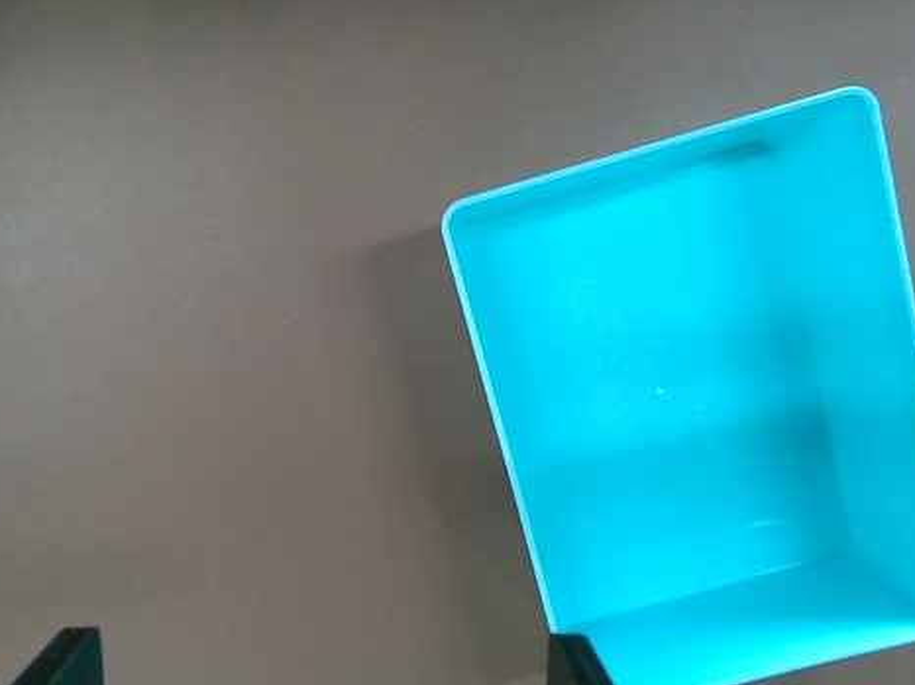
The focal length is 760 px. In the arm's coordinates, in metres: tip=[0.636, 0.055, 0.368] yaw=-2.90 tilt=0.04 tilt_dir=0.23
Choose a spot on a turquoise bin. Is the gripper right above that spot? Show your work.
Turquoise bin: at (694, 316)
Spot straight below the gripper: (381, 398)
Gap right in the picture ≈ 0.214 m
Gap up in the picture ≈ 0.055 m
Picture right, in the arm's axes = (cos(yaw), sin(yaw)) = (cos(-2.90), sin(-2.90)) = (-0.971, -0.239)
Picture up, in the arm's axes = (-sin(yaw), cos(yaw)) = (0.239, -0.971)
Move = gap right * picture right + gap up * picture up = 0.214 * (-0.971, -0.239) + 0.055 * (0.239, -0.971) = (-0.195, -0.105) m
Target = tip + move = (0.636, 0.055) + (-0.195, -0.105) = (0.441, -0.050) m
Length of the move = sqrt((-0.195)^2 + (-0.105)^2) = 0.221 m
Lined up (within 0.02 m)? 0.221 >= 0.02, so no
